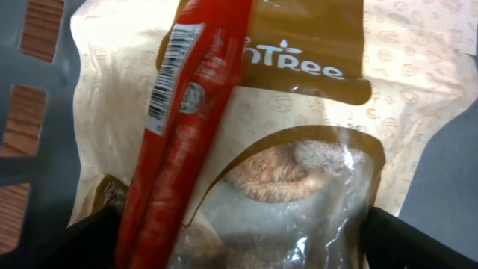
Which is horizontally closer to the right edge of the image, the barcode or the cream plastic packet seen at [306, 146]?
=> The cream plastic packet.
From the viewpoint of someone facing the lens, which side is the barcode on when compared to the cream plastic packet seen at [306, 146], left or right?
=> Right.
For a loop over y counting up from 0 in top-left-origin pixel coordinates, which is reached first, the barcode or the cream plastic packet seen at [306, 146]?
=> The barcode.
